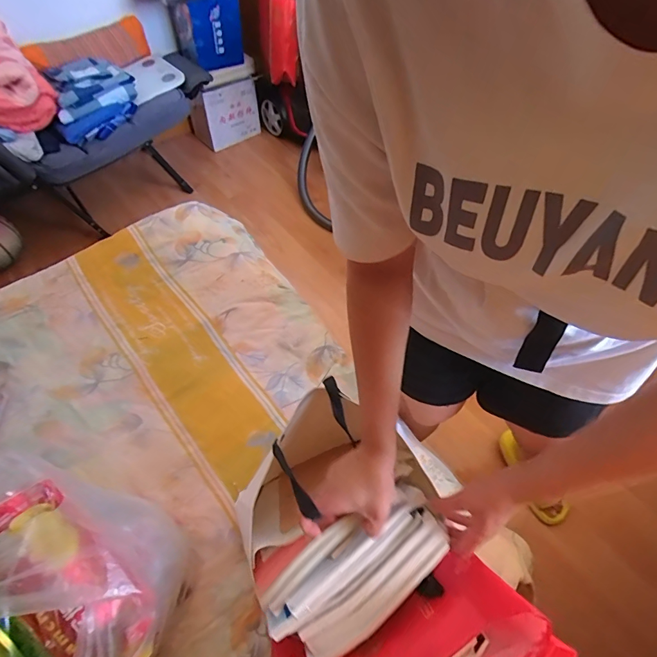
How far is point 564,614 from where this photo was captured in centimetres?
110.1

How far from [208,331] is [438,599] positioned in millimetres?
674

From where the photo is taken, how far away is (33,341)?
35.15 inches

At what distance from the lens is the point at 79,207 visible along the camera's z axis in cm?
159.1

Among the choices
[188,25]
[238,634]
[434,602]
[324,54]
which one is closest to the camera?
[324,54]

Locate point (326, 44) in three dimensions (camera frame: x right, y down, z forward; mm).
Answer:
(-1, -167, 229)

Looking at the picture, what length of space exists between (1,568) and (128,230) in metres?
0.848

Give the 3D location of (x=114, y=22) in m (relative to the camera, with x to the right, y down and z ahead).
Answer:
(-0.861, -1.234, 1.570)

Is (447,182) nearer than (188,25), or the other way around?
(447,182)

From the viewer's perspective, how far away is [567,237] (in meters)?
0.244

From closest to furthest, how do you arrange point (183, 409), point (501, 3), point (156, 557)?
point (501, 3) → point (156, 557) → point (183, 409)

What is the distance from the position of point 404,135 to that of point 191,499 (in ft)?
2.426

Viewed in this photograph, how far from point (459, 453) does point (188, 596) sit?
36.71 inches

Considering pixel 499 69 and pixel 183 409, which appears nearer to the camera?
pixel 499 69

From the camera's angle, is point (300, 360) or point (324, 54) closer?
point (324, 54)

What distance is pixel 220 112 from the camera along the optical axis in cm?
193.7

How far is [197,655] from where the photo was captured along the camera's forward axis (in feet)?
2.006

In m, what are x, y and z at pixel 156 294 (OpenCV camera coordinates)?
(-0.432, -0.086, 0.979)

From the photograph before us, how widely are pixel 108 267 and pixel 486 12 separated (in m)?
1.026

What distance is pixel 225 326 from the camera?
0.918m

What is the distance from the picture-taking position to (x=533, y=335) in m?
0.428

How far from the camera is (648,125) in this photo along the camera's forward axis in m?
0.175

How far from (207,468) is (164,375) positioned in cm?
22.3
